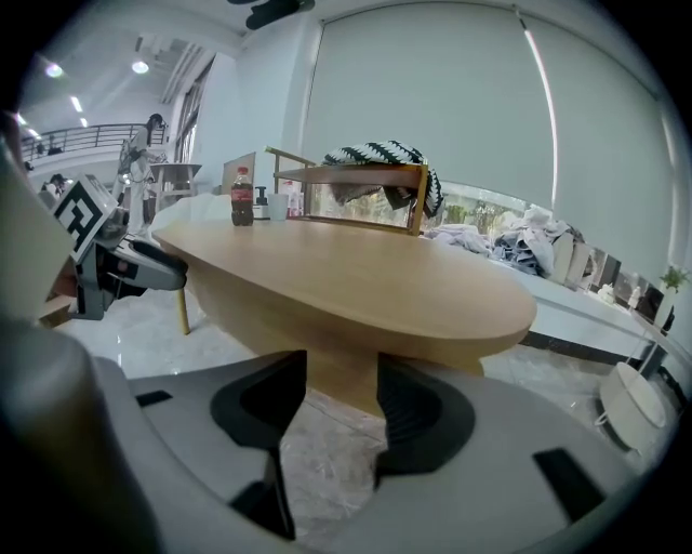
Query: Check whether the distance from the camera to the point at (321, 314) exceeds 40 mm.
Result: yes
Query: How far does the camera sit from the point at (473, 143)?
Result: about 602 mm
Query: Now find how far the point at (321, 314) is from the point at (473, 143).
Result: about 1143 mm
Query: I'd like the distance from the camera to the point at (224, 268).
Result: about 115 mm
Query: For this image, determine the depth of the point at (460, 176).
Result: about 705 mm
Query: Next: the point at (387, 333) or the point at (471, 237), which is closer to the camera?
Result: the point at (387, 333)
